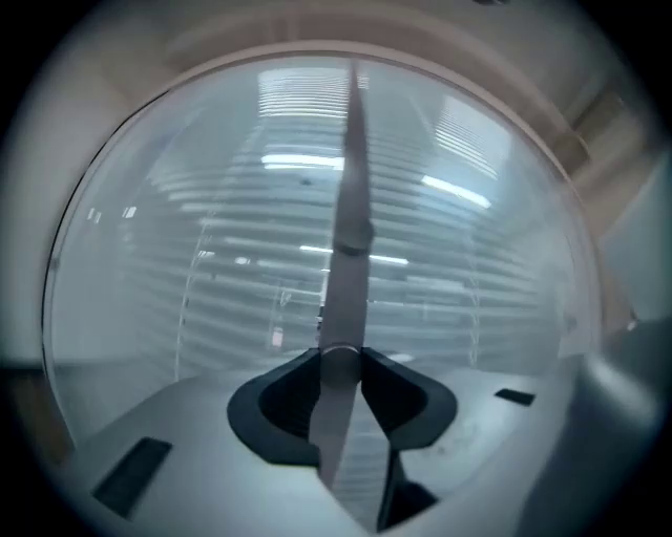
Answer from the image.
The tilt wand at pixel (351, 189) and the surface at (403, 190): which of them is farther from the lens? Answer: surface at (403, 190)
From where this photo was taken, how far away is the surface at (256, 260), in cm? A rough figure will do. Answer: 15
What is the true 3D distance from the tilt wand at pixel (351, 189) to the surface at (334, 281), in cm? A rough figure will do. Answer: 8
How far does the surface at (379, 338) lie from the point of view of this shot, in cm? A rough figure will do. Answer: 15
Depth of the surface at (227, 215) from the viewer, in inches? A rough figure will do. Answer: 6
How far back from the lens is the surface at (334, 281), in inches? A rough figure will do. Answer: 5
